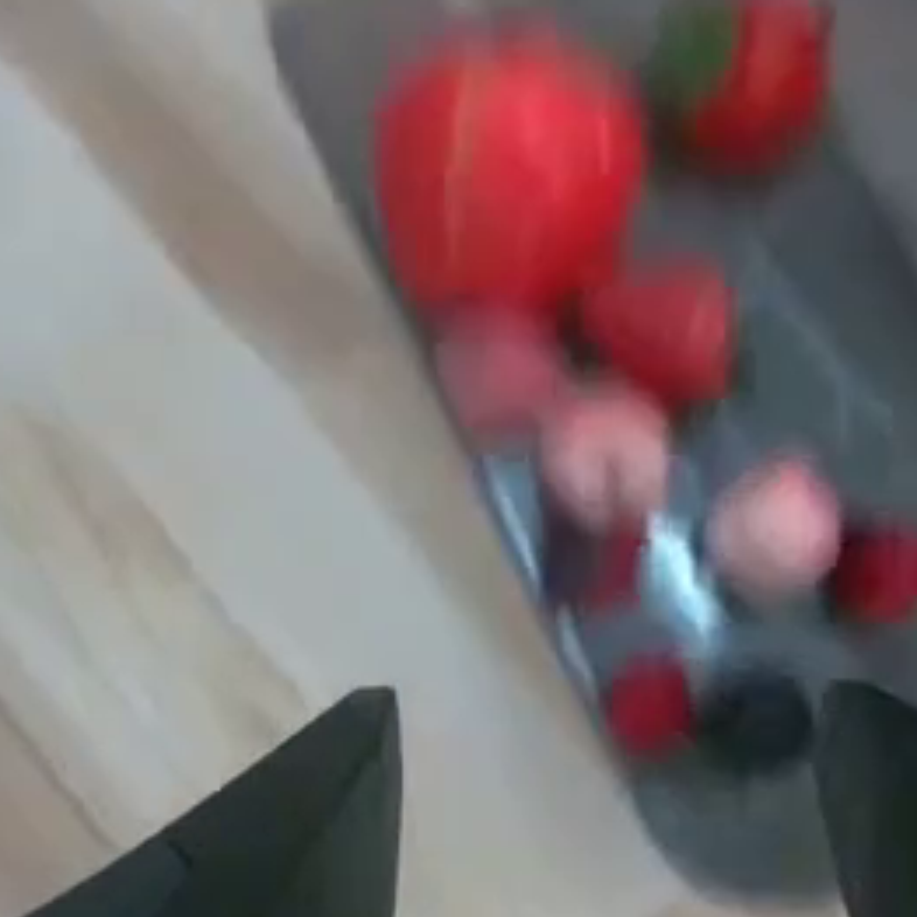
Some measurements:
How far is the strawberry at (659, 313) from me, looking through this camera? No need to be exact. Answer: 250 mm
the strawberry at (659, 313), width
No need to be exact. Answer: 33 mm
